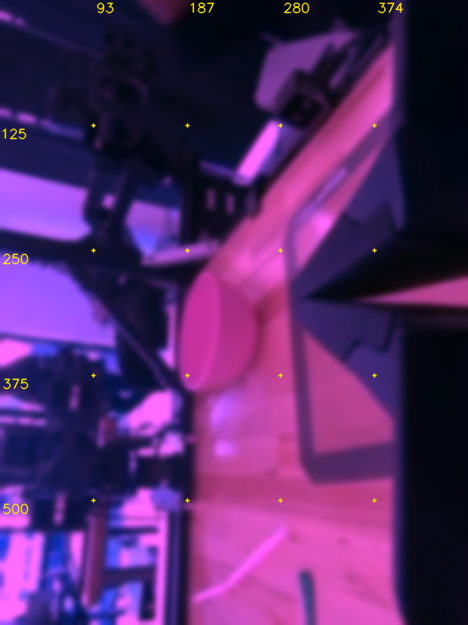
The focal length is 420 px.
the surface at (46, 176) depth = 9.5 ft.
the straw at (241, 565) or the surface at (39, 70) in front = The straw at (241, 565).
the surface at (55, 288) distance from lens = 12.6 ft.
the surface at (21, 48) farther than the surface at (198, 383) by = 5.1 ft.
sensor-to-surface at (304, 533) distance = 1.3 ft.
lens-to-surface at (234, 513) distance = 1.8 ft.
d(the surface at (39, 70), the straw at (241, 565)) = 8.2 ft.
